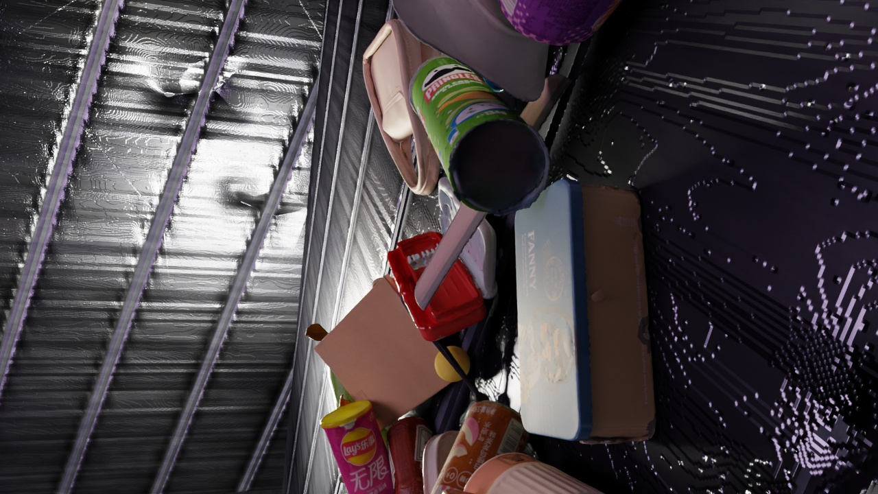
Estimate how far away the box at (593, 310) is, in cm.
43.4
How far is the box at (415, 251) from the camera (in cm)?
69.9
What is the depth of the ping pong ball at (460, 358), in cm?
70.7
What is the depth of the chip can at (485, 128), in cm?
51.8
